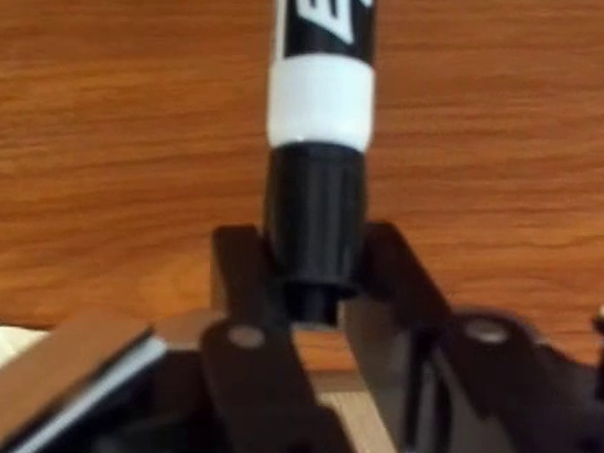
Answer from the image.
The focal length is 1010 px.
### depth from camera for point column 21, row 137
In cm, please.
28.8 centimeters

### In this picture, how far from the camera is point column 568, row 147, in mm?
313 millimeters

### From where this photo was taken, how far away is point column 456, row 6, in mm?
285 millimeters

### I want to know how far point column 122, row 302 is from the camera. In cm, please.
32.3 centimeters

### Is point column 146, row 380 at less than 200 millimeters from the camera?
yes

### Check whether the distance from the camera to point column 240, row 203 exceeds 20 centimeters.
yes

